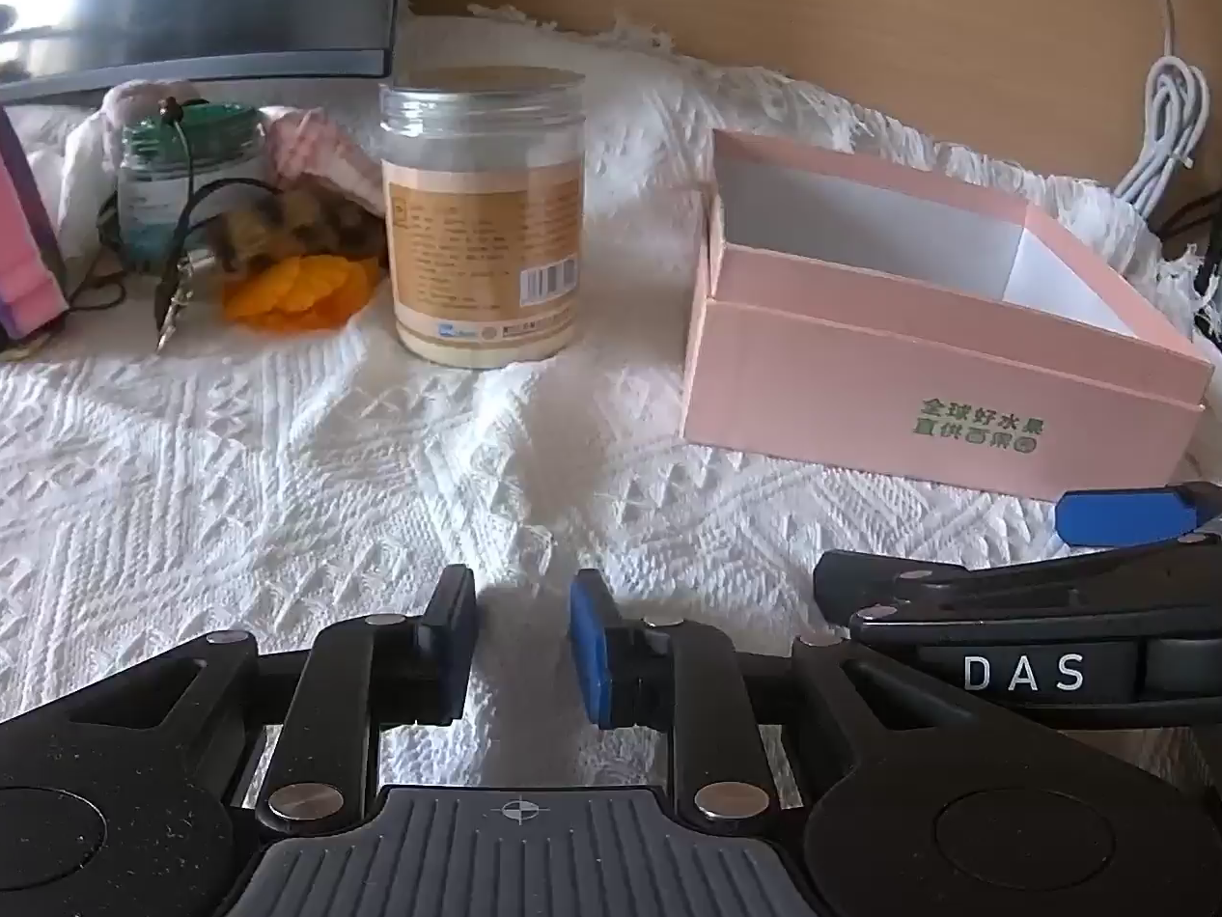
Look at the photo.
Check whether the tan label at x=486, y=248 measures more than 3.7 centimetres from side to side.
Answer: yes
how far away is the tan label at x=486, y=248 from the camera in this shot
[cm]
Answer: 24.2 centimetres
